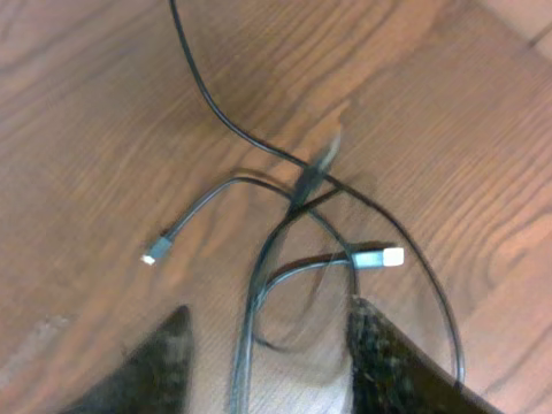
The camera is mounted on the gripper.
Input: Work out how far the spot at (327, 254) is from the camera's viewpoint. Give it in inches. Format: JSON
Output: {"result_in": 12.3}
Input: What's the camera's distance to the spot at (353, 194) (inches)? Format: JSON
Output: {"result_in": 12.6}
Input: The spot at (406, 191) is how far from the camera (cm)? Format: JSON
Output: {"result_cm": 32.1}
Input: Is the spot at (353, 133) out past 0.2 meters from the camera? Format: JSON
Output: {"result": true}
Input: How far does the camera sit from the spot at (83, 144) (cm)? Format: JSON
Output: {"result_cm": 33.3}
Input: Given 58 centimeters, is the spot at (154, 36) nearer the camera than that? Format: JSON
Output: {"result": true}
